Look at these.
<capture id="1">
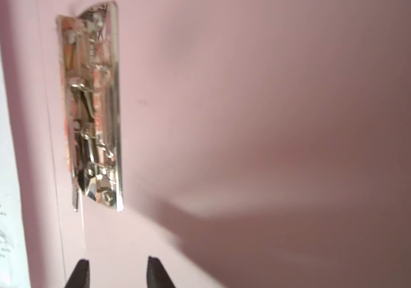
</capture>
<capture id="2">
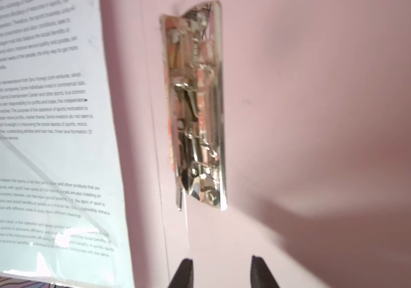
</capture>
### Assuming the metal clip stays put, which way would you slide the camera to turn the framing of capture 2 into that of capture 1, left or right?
right

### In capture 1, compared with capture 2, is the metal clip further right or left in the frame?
left

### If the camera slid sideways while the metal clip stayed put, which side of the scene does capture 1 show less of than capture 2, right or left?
left

